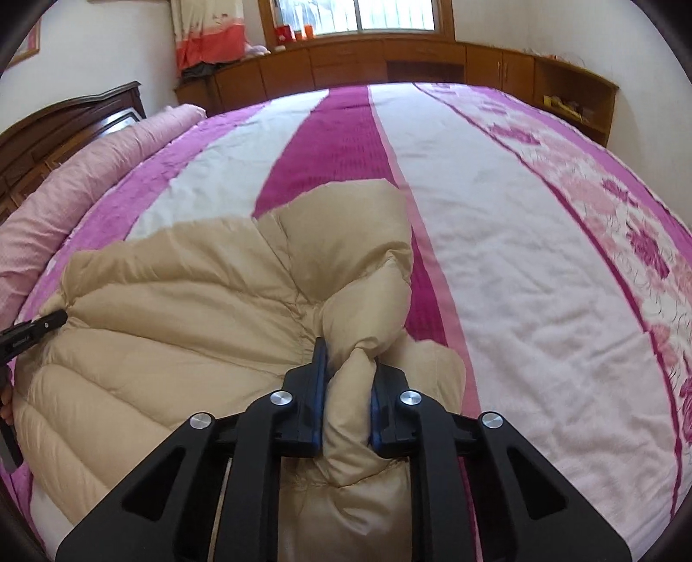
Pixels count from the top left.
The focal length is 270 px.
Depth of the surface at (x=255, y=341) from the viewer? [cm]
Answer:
About 15.3 cm from the camera.
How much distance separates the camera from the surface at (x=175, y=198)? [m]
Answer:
Maybe 0.403 m.
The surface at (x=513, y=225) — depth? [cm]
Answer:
Maybe 22.9 cm.
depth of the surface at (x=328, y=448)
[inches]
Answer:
Looks like 2.8 in.
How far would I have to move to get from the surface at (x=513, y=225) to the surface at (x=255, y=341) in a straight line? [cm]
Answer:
I get 25.7 cm.
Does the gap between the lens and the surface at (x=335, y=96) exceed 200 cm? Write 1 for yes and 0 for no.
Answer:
0
